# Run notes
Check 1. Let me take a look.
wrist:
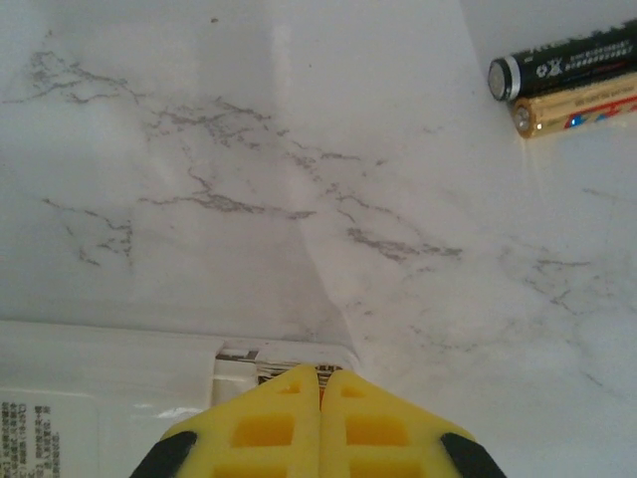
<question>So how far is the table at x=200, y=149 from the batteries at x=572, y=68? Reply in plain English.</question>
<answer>The distance of the table at x=200, y=149 from the batteries at x=572, y=68 is about 9.1 cm.</answer>
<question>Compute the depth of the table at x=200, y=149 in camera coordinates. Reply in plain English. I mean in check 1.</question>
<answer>Relative to the camera, the table at x=200, y=149 sits at a depth of 10.4 cm.</answer>
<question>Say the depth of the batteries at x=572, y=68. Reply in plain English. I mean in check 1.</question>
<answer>The batteries at x=572, y=68 is at a depth of 8.7 cm.</answer>
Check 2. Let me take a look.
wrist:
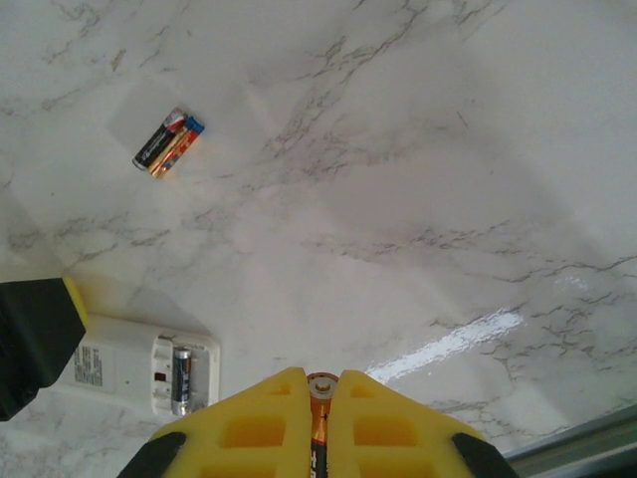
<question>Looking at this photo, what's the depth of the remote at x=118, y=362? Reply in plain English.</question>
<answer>Along the camera's viewing axis, the remote at x=118, y=362 is 24.1 cm out.</answer>
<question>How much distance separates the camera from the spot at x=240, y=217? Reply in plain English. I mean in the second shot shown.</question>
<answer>The spot at x=240, y=217 is at a depth of 23.0 cm.</answer>
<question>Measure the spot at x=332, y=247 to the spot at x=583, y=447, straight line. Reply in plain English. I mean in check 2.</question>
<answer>The spot at x=583, y=447 lies at a distance from the spot at x=332, y=247 of about 17.0 cm.</answer>
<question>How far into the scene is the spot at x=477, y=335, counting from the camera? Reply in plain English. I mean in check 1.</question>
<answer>The estimated depth of the spot at x=477, y=335 from the camera is 10.2 cm.</answer>
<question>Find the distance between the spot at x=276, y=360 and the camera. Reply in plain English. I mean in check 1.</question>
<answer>The camera is separated from the spot at x=276, y=360 by 9.6 cm.</answer>
